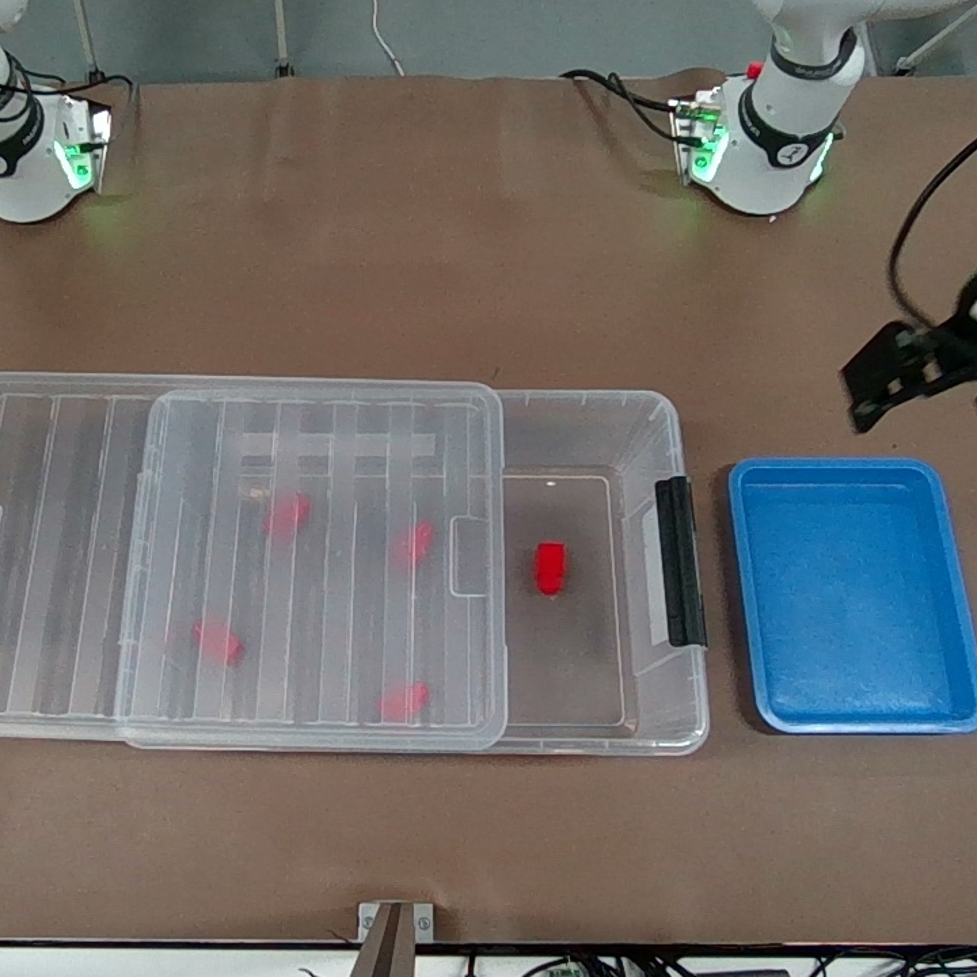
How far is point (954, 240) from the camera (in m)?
1.270
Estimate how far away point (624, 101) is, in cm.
136.6
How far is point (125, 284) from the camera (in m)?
1.262
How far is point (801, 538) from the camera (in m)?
1.119
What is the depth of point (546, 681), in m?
1.056
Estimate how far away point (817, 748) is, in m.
1.021
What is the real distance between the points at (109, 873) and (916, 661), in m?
0.963
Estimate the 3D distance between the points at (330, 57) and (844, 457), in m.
1.911
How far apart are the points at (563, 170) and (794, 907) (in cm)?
100.9
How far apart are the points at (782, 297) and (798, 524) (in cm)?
33.3
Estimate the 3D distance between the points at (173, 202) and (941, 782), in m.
1.241
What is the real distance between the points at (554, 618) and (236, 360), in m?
0.543
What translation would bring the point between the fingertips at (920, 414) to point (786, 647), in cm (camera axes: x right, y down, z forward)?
10.0, 24.2, 43.6
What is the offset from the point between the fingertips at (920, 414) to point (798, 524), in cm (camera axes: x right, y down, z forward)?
14.1, 9.7, 49.4
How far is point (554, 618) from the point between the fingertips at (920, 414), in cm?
52.8
